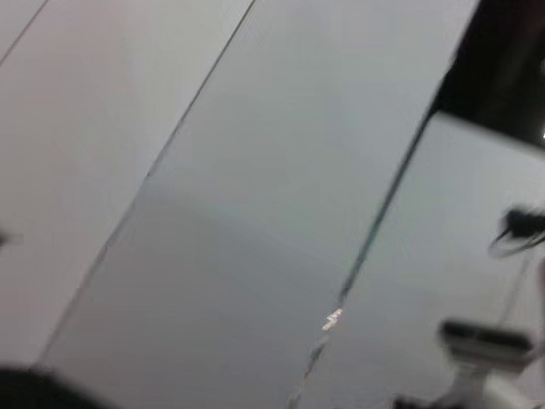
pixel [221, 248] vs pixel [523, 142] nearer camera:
pixel [221, 248]
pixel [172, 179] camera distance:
1.0 m
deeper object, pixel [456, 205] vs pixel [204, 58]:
pixel [456, 205]
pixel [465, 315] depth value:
1.2 m
